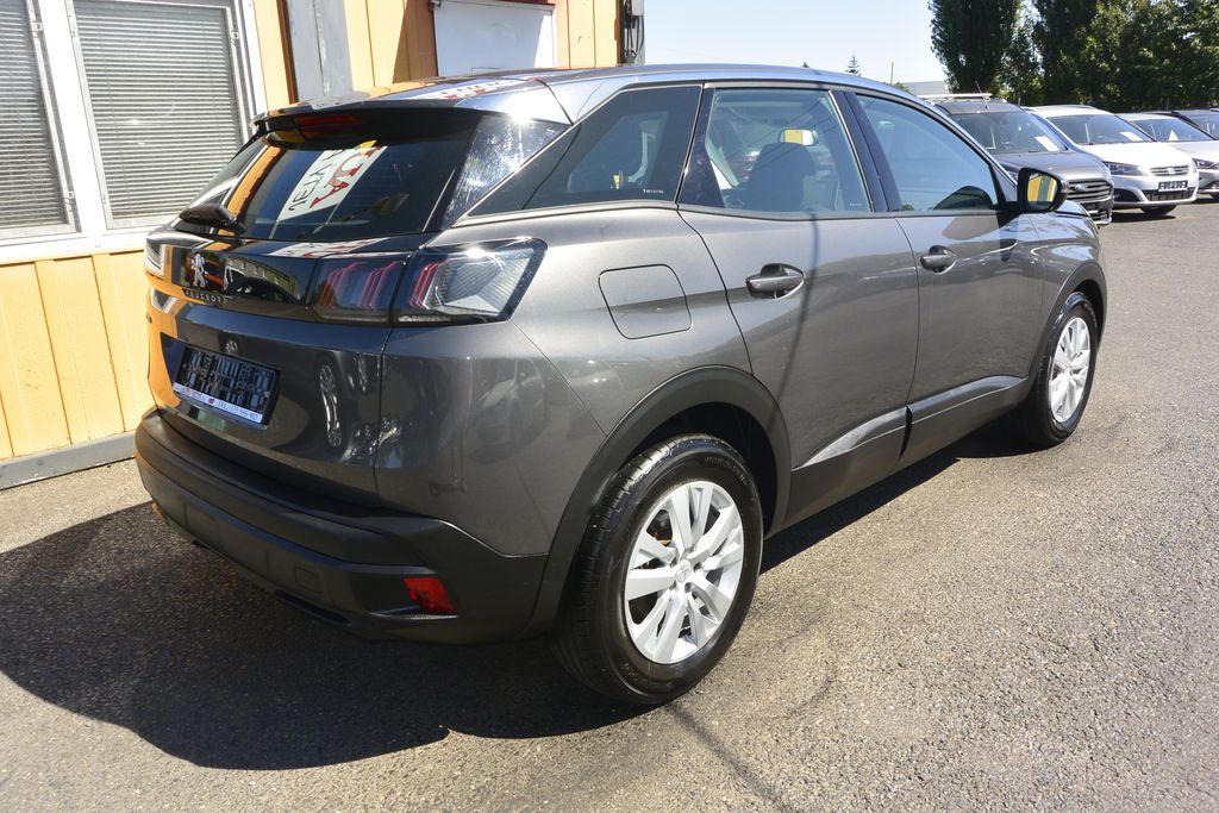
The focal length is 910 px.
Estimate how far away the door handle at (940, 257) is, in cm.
308.9
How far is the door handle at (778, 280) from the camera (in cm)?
244.2
